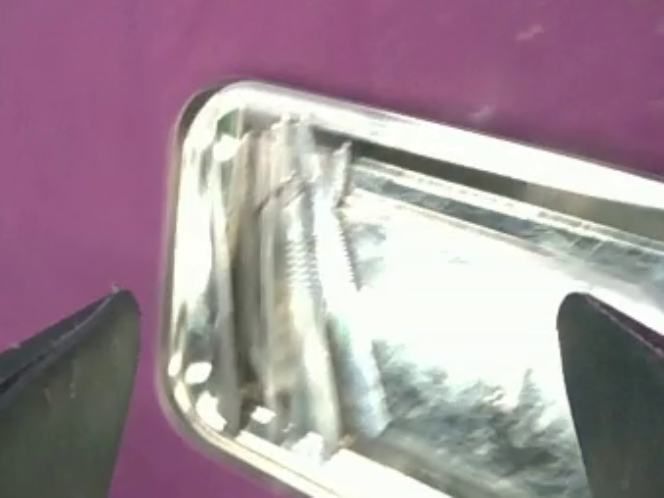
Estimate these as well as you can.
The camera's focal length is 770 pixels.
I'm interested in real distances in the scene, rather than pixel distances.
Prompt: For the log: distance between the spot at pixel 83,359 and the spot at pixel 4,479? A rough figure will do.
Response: The actual distance between the spot at pixel 83,359 and the spot at pixel 4,479 is close to 27 millimetres.

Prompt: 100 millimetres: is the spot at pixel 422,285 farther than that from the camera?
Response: Yes

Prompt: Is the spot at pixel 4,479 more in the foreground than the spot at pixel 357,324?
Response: Yes

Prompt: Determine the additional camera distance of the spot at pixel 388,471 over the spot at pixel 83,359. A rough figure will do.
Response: The camera's distance to the spot at pixel 388,471 is greater than its distance to the spot at pixel 83,359 by 188 millimetres.

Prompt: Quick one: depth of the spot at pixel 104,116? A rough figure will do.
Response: The range from the camera to the spot at pixel 104,116 is 352 millimetres.

